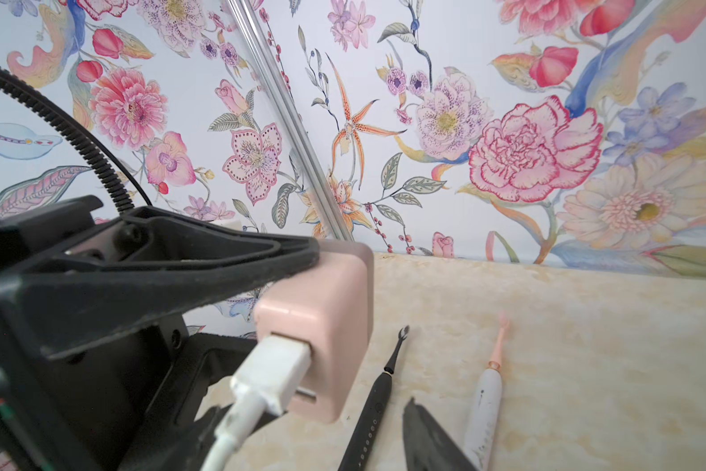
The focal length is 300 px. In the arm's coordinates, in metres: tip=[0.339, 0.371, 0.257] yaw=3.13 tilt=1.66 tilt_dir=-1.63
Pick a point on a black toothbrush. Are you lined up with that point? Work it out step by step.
Black toothbrush: at (364, 435)
Spot straight below the gripper: (316, 427)
Offset right in the image ~ -0.041 m (measured parallel to the ground, though from here the point appears right of the landing spot)
Offset up in the image ~ 0.171 m (measured parallel to the ground, though from here the point appears below the landing spot)
Image right, in the arm's axes = (cos(yaw), sin(yaw)) = (cos(3.13), sin(3.13)) = (-1.000, 0.012)
Image up, in the arm's axes = (-sin(yaw), cos(yaw)) = (-0.012, -1.000)
Move = offset right * image right + offset up * image up = -0.041 * (-1.000, 0.012) + 0.171 * (-0.012, -1.000) = (0.039, -0.171) m
Target = tip + move = (0.339, 0.371) + (0.039, -0.171) = (0.378, 0.200) m
Distance to move = sqrt(0.039**2 + (-0.171)**2) = 0.175 m
Lined up (within 0.02 m)? 0.175 >= 0.02, so no
